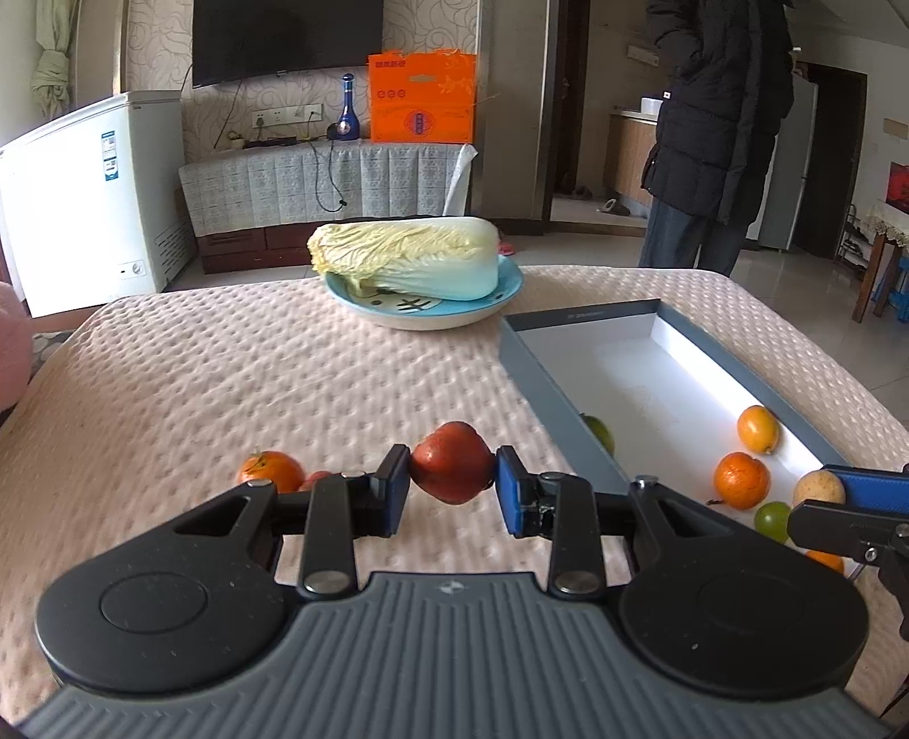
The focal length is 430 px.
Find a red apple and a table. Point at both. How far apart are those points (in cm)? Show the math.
Red apple: pixel (452, 470), depth ≈ 13.6 cm
Table: pixel (228, 370), depth ≈ 32.9 cm
Offset in the image plane ≈ 19.6 cm
Depth offset = 32.9 − 13.6 = 19.3 cm
Distance = √(offset in the image plane² + depth offset²) = √(19.6² + 19.3²) = 27.5 cm
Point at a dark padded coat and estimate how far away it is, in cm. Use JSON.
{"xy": [722, 108], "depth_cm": 86.3}
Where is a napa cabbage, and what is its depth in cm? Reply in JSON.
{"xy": [407, 259], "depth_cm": 39.8}
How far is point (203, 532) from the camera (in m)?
0.076
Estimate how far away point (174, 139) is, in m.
1.430
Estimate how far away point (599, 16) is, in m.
2.458
